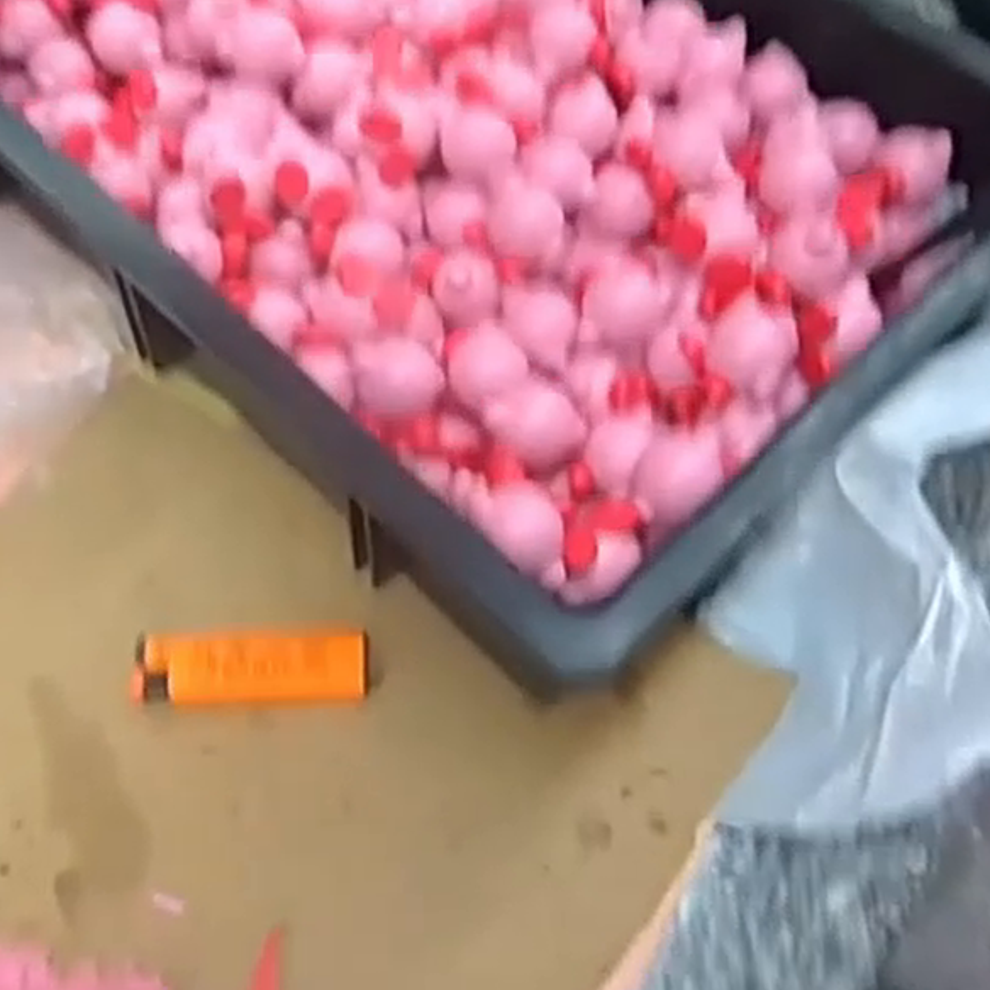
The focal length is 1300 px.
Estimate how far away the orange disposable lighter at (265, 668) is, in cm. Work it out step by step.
Endpoints: (133, 668), (371, 668)
Real size ≈ 8.2 cm
Size in pixels = 371 − 133 = 238 px
Depth = focal length × real size / size in pixels = 1300 × 8.2 / 238 = 44.8 cm
